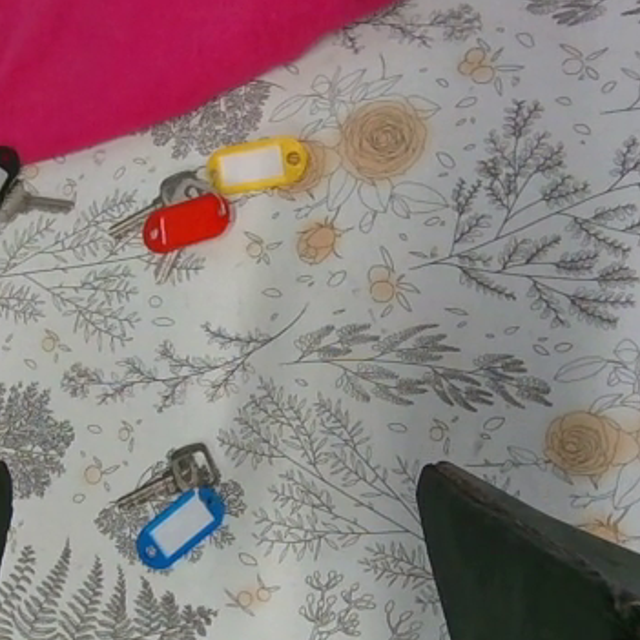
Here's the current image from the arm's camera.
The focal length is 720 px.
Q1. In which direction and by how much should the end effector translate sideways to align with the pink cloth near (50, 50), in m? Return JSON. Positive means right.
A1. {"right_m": -0.090}

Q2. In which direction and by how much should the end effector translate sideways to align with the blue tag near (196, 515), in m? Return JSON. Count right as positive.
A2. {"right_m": -0.011}

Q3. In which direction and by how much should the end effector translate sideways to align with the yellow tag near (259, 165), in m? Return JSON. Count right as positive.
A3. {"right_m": 0.019}

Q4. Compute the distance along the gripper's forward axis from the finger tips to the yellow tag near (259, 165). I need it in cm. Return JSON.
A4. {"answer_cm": 21.6}

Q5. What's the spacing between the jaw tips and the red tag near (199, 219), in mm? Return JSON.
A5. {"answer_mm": 214}

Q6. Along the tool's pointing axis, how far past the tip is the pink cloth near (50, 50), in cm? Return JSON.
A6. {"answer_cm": 29.5}

